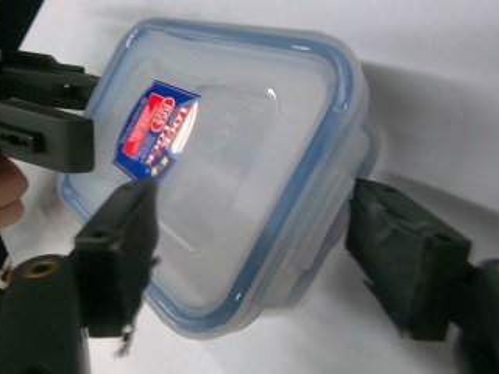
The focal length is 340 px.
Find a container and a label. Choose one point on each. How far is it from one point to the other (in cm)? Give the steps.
Container: at (228, 106), depth ≈ 10.5 cm
Label: at (156, 131), depth ≈ 12.3 cm
Gap across the image ≈ 2.6 cm
Depth gap = 12.3 - 10.5 = 1.8 cm
Straight-line distance = √(gap across the image² + depth gap²) = √(2.6² + 1.8²) = 3.2 cm
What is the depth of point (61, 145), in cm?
13.1
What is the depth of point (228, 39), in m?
0.114
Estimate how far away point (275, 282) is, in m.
0.091
